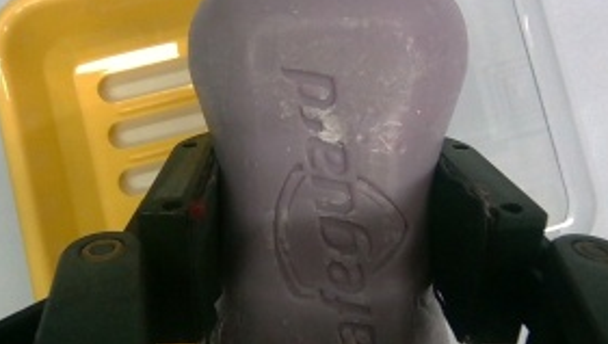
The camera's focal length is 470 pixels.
**How far does the spot at pixel (388,44) lie from the point of view of this shot? Reply in plain English.**
Close to 0.072 meters.

**How far off is the spot at pixel (96,63) from whoever took this picture? Reply in plain English.**
Looks like 0.164 meters.

**Is the spot at pixel (403,234) nearer to the camera than the spot at pixel (191,120), or the other way round? Reply in plain English.**
Going with the spot at pixel (403,234).

**What distance is there between the spot at pixel (31,55) and the spot at pixel (288,234)? Reply in plain English.**
It comes to 0.125 meters.

**Is the spot at pixel (31,55) nearer to the camera than the spot at pixel (379,284), or the other way round? Reply in plain English.**
The spot at pixel (379,284) is nearer.

**0.04 meters: is the spot at pixel (288,234) farther than that from the camera? Write 1 for yes and 0 for no.**
1

